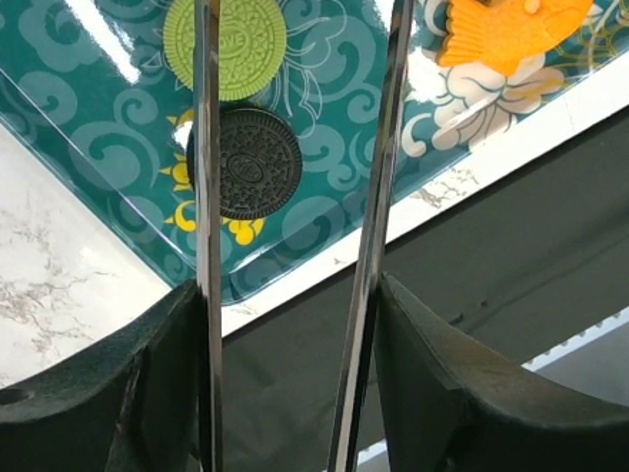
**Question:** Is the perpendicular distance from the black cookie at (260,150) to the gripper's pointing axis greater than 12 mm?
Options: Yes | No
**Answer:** Yes

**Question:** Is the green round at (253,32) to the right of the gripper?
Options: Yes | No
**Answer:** No

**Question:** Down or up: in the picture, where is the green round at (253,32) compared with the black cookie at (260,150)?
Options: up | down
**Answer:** up

